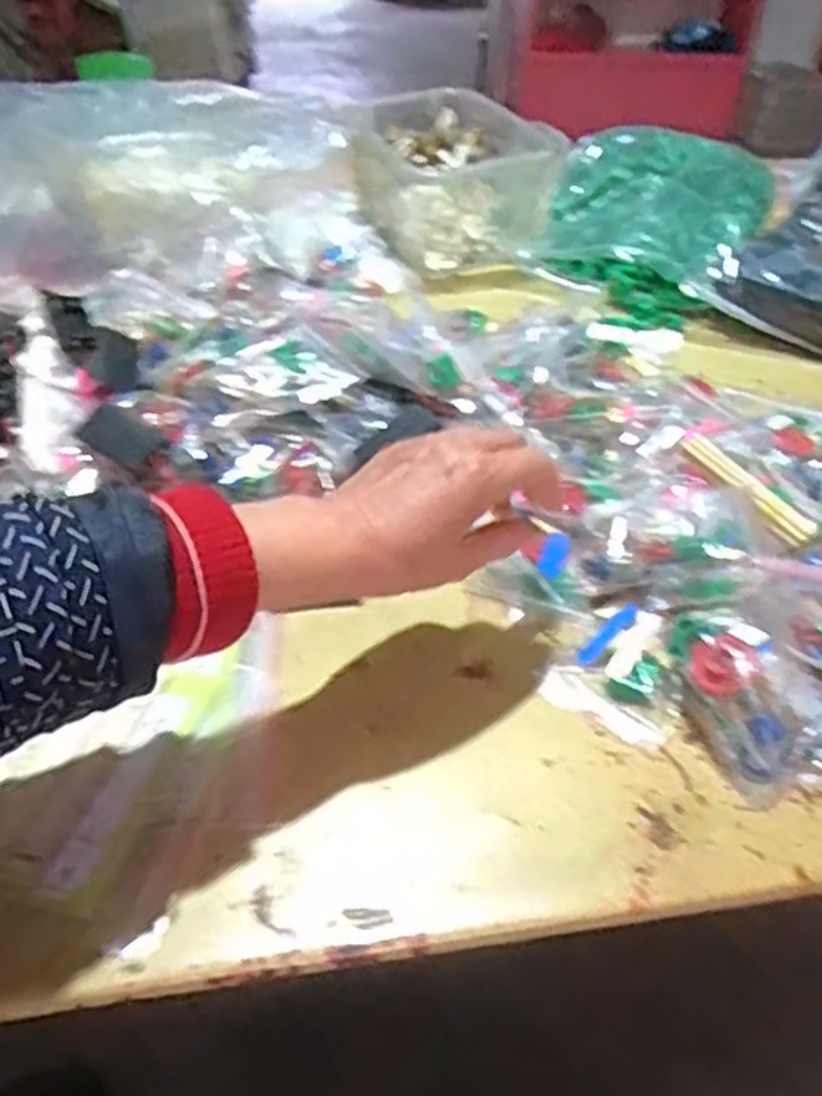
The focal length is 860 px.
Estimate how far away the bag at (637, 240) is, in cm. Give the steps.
Opposite edges: (577, 143), (759, 233)
True span ≈ 21.9 cm
Span in pixels = √((759 − 577)² + (233 − 143)²) = 203 px
Distance from the camera = focal length × true span / span in pixels = 860 × 21.9 / 203 = 92.8 cm
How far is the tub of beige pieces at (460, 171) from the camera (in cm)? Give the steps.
Opposite edges: (349, 147), (571, 147)
True span ≈ 25.7 cm
Span in pixels = 571 − 349 = 222 px
Distance from the camera = focal length × true span / span in pixels = 860 × 25.7 / 222 = 99.6 cm
